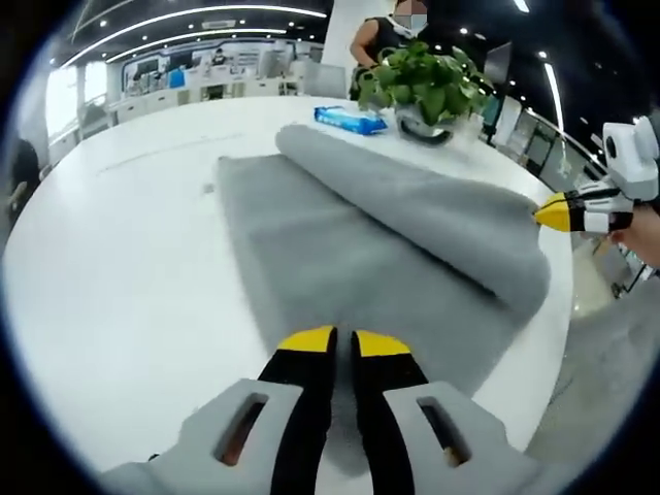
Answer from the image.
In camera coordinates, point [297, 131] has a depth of 0.25 m.
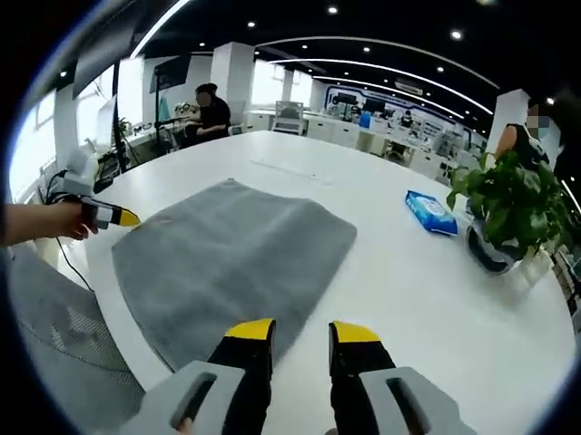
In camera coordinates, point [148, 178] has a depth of 0.47 m.
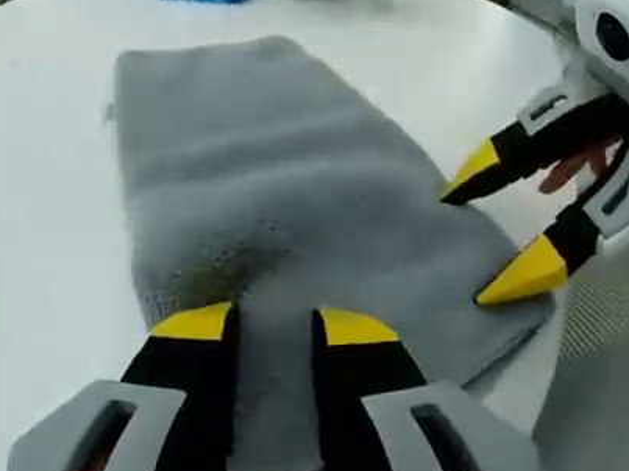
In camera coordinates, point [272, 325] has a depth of 0.12 m.
